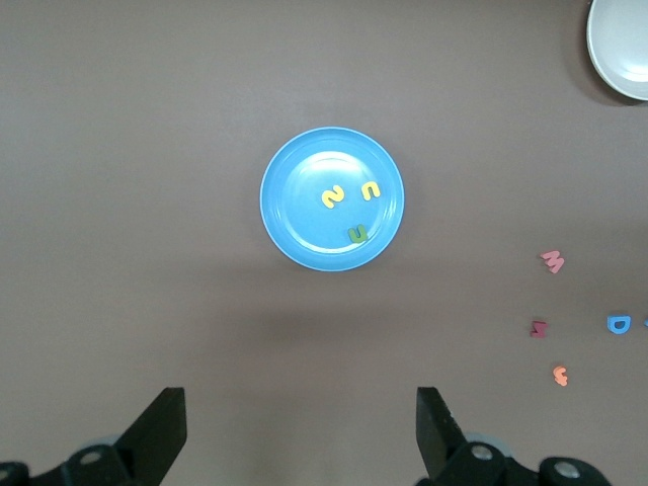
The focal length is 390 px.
Q: You're trying to reach the blue plate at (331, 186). Move left or right?
A: right
Q: how much further does the gripper need to advance to be level with the blue plate
A: approx. 39.9 cm
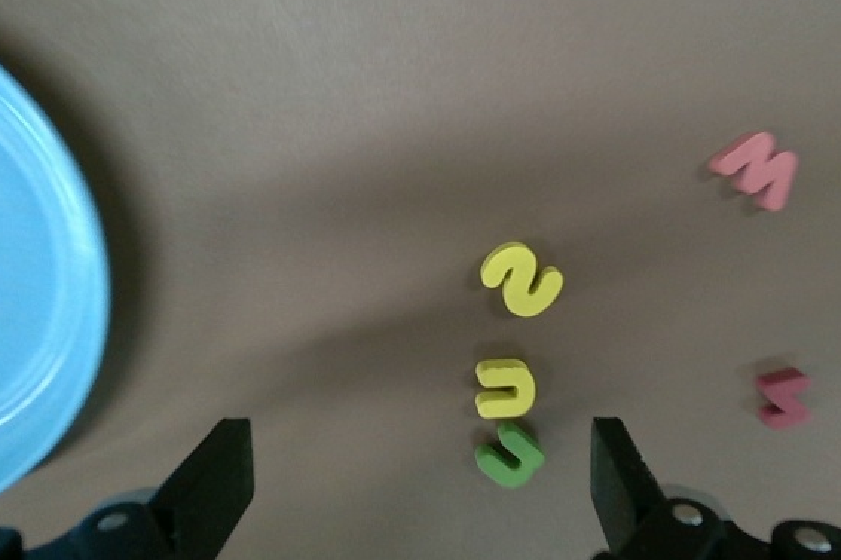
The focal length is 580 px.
Q: You're trying to reach the blue plate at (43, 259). Move left or right?
A: left
Q: how much further does the gripper need to advance to be level with the blue plate
A: approx. 4.1 cm
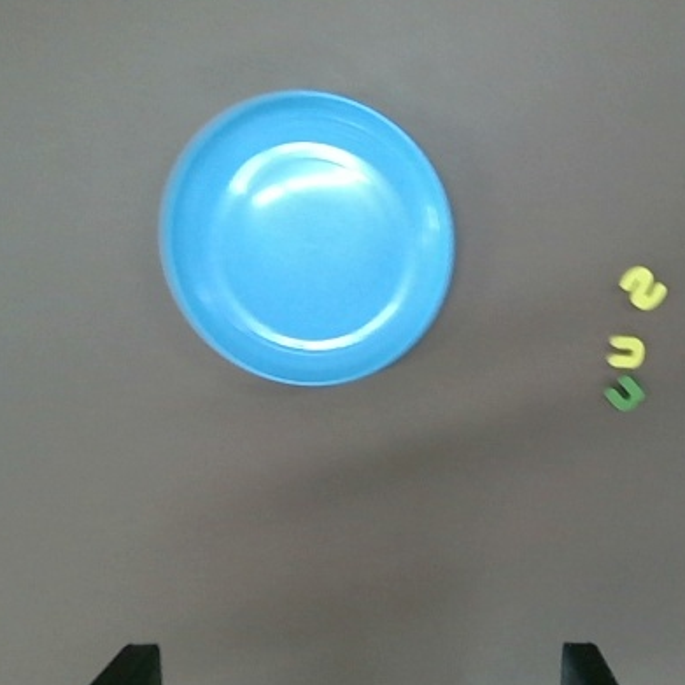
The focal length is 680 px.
Q: You're trying to reach the blue plate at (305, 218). Move left or right?
A: left
Q: how much further does the gripper need to advance to be level with the blue plate
A: approx. 32.7 cm
